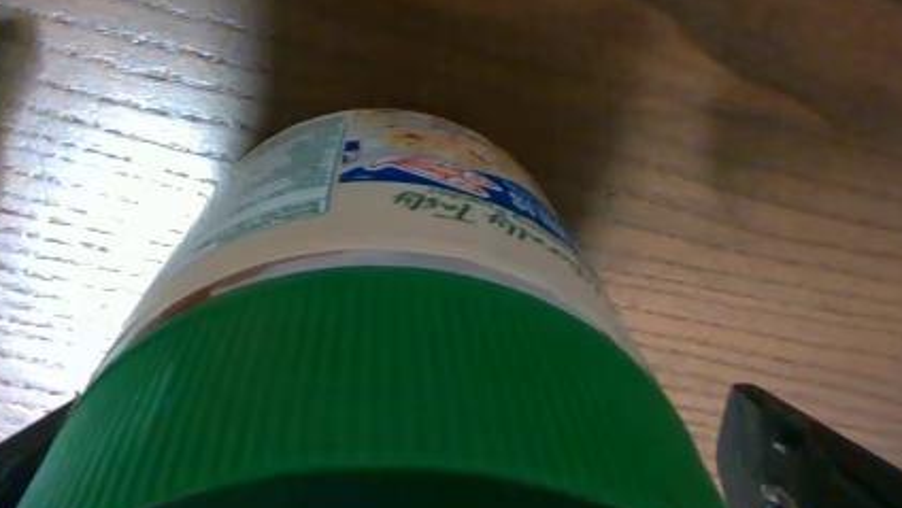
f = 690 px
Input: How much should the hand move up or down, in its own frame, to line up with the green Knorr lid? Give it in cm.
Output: 3.7 up
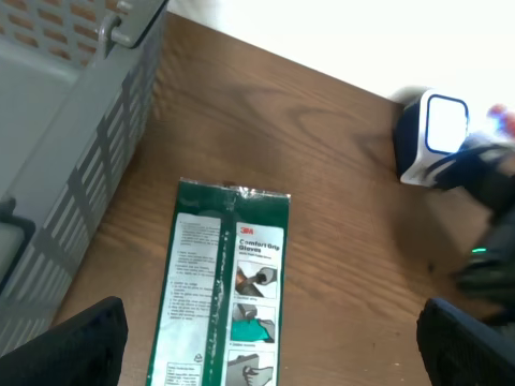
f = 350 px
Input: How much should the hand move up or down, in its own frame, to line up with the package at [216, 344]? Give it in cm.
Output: 24.2 down
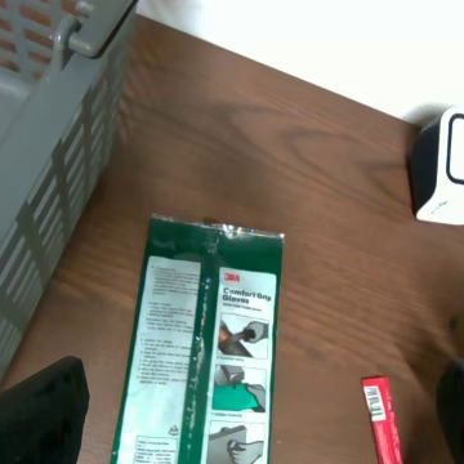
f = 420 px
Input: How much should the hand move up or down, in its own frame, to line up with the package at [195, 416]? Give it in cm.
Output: 24.3 down
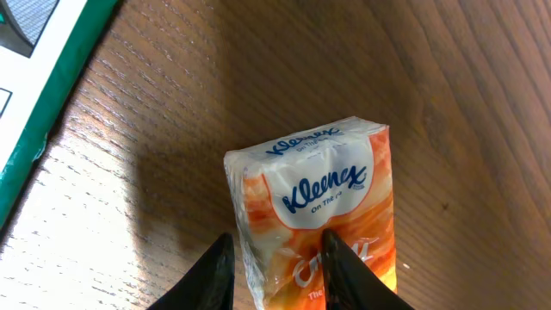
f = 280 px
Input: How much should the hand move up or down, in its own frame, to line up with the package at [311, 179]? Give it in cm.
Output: 3.0 up
